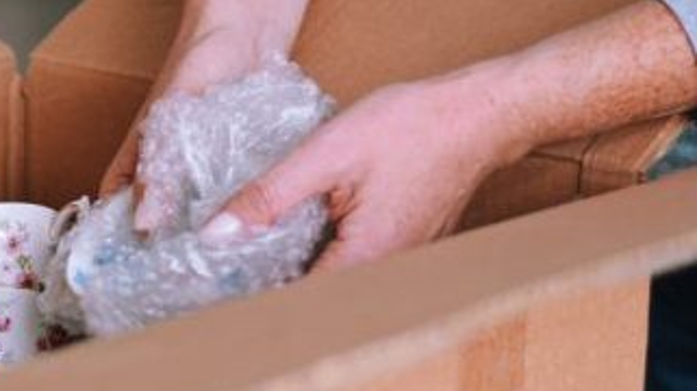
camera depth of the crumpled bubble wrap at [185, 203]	170 centimeters.
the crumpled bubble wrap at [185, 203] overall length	17 centimeters.
